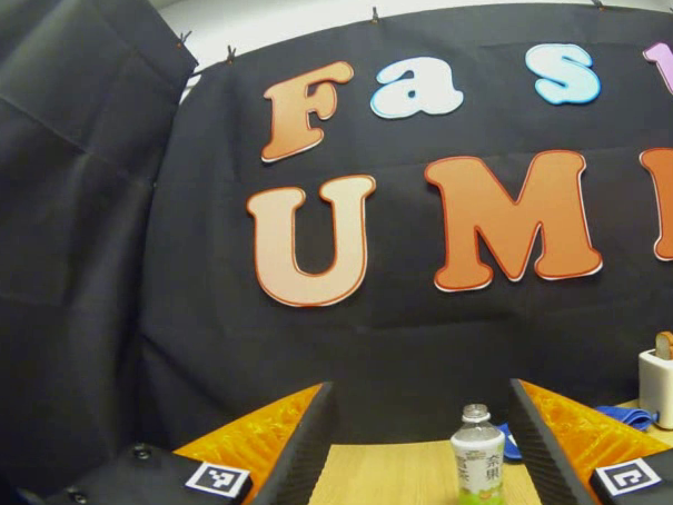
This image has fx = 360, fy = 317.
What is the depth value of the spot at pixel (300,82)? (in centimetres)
Approximately 92.2 cm
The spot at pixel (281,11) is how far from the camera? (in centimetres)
Approximately 116.1 cm
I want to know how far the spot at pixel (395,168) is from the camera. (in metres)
Approximately 0.757 m
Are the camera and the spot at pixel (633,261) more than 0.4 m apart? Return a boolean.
True
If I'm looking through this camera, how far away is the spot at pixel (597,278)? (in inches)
Approximately 23.4 in
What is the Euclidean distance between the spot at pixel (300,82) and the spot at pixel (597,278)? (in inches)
Approximately 38.0 in
